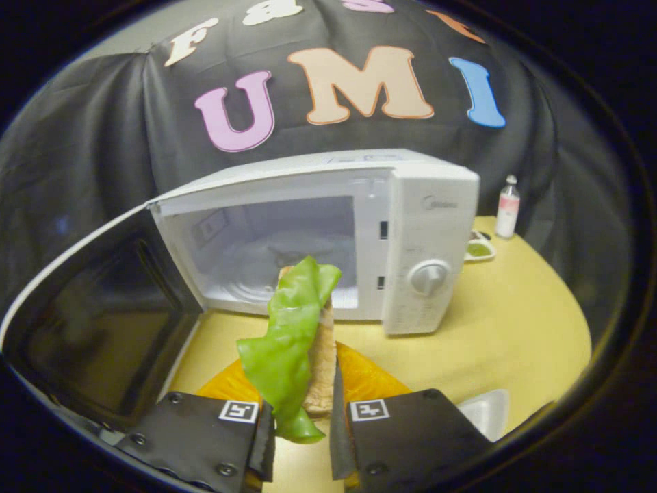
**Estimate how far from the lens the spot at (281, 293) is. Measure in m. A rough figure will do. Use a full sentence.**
From the lens, the spot at (281, 293) is about 0.11 m away.

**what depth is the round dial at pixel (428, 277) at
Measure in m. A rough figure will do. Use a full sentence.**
The round dial at pixel (428, 277) lies at roughly 0.22 m from the camera.

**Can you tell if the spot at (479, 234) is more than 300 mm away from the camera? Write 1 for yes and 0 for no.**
1

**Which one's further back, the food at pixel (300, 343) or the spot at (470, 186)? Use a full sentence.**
Between the spot at (470, 186) and the food at pixel (300, 343), the one that lies farther from the camera is the spot at (470, 186).

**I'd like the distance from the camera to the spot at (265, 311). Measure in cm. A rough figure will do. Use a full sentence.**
The camera sees the spot at (265, 311) at a depth of 34 cm.

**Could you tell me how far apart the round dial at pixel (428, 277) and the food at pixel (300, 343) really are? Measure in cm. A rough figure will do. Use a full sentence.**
The vector from the round dial at pixel (428, 277) to the food at pixel (300, 343) has a length of 18 cm.

